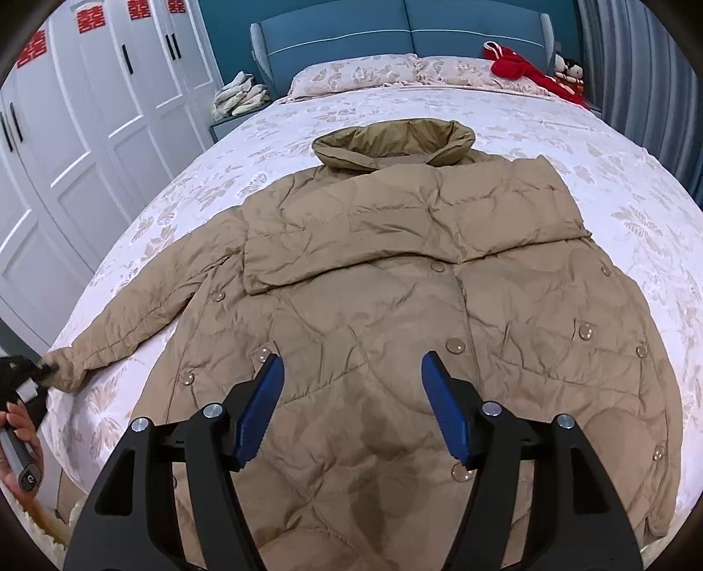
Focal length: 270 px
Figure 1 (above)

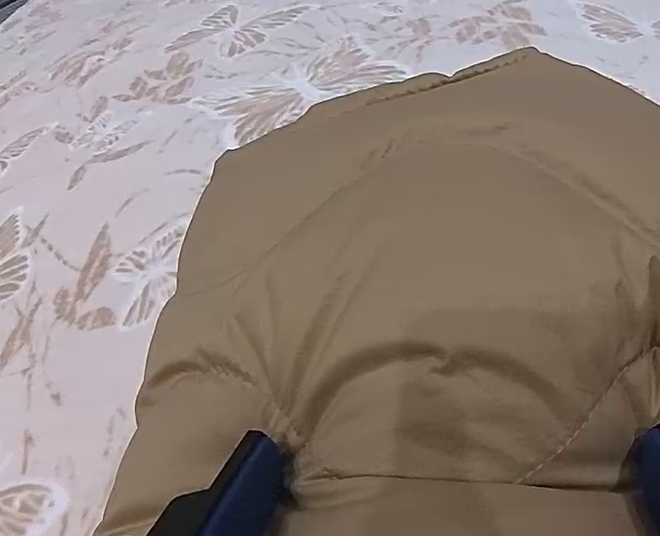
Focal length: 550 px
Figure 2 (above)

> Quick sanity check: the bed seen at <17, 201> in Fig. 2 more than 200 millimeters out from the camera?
Yes.
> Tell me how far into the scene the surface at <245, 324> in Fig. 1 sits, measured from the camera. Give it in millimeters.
About 227 millimeters.
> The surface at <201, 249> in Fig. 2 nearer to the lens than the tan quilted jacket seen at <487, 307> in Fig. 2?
No.
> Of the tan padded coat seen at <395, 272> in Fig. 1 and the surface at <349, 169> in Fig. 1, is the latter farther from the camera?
Yes.
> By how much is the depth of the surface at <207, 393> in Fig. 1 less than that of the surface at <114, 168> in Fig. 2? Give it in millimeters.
182 millimeters.
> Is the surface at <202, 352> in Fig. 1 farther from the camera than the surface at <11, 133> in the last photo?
No.
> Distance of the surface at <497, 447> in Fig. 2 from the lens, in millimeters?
About 99 millimeters.
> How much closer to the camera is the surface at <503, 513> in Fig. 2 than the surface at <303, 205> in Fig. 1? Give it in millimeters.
193 millimeters.
